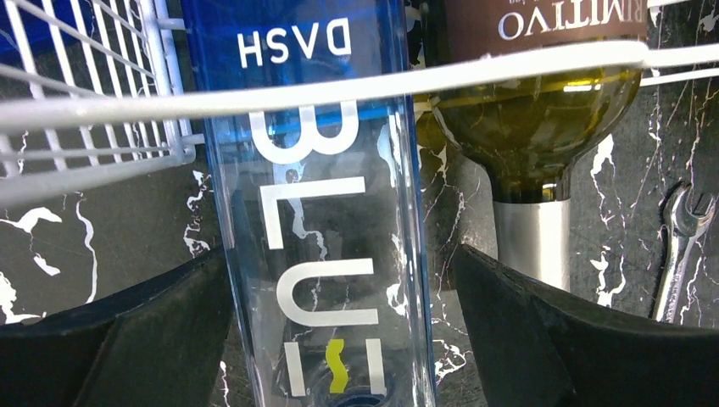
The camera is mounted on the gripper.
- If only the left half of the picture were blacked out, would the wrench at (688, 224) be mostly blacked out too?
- no
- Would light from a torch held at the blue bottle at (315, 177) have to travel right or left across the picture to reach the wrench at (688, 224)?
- right
